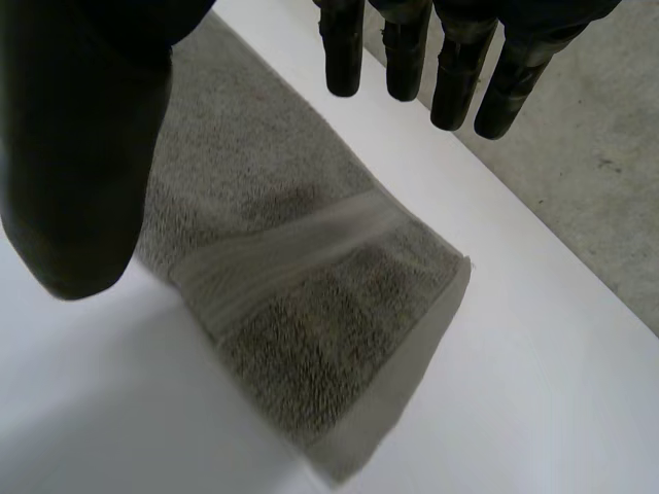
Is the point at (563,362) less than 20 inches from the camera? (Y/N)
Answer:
Y
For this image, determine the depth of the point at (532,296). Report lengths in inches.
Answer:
About 17.5 inches
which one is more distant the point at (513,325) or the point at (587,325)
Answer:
The point at (587,325)
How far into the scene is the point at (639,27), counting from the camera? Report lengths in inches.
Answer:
About 18.6 inches
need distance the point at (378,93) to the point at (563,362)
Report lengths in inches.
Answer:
About 15.6 inches
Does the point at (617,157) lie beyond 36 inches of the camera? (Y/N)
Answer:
N
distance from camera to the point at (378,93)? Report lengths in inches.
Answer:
About 21.8 inches
